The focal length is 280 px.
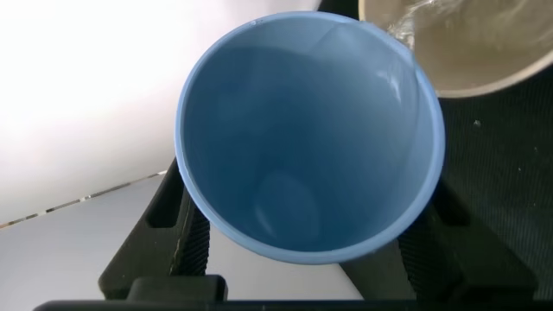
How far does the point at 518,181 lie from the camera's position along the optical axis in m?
0.183

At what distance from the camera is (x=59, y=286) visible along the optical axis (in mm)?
271

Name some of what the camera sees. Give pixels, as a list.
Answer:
- light blue tumbler [311, 138]

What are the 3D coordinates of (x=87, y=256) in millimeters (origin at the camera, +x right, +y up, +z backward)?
(-194, -107, -292)

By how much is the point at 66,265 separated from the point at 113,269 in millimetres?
287

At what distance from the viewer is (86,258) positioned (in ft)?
0.953

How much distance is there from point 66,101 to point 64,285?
0.180 m

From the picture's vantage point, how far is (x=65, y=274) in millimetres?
277

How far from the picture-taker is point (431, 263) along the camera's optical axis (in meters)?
0.078

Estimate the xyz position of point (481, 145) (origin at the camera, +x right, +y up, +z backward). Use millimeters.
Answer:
(149, 6, -195)

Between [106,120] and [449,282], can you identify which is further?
[106,120]

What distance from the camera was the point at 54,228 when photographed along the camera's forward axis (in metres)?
0.296

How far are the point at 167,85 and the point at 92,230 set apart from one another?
0.182 metres

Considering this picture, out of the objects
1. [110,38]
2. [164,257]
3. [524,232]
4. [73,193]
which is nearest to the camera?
[164,257]

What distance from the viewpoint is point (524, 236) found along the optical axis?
0.188 metres

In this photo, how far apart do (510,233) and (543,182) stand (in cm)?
4.4

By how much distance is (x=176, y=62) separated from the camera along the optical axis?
259 millimetres

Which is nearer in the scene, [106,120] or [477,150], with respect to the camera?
[477,150]
